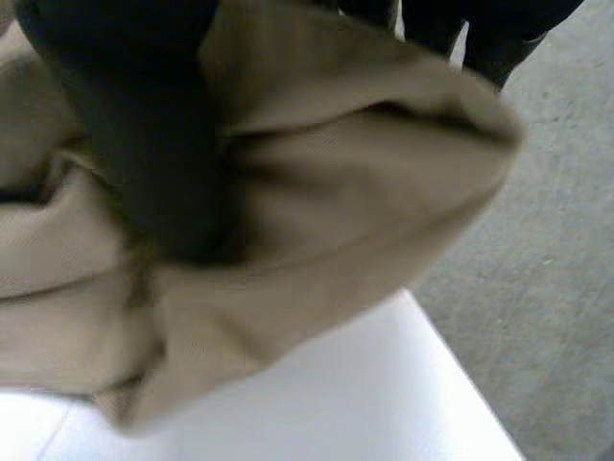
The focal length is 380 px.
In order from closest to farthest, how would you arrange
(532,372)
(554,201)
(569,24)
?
(569,24)
(554,201)
(532,372)

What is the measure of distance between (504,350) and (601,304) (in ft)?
0.605

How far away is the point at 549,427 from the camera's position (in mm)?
775

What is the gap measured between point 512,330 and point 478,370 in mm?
98

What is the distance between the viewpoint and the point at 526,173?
55.4 centimetres

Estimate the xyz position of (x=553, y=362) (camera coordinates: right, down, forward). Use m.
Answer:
(0.469, 0.254, 0.704)

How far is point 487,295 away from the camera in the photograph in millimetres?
632

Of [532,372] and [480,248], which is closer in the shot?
[480,248]

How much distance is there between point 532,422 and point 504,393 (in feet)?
0.387

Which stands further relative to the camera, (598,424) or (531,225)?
(598,424)

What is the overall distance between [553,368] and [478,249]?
32.6 centimetres

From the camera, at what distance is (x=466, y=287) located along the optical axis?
2.041ft

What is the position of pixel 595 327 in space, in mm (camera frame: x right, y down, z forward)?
(531, 183, 681)

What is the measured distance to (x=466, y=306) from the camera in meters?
0.637

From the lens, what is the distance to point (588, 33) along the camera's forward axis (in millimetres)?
487

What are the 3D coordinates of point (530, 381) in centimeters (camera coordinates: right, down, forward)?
(43.4, 29.6, 71.8)

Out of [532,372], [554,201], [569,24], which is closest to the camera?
[569,24]

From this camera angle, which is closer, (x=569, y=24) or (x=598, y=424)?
(x=569, y=24)

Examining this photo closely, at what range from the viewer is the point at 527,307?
649mm

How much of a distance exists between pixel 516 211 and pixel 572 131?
0.440 ft

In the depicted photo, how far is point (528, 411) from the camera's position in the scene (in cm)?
75.0

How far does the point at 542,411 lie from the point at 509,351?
191mm

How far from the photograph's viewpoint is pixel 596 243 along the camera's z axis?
2.007 ft
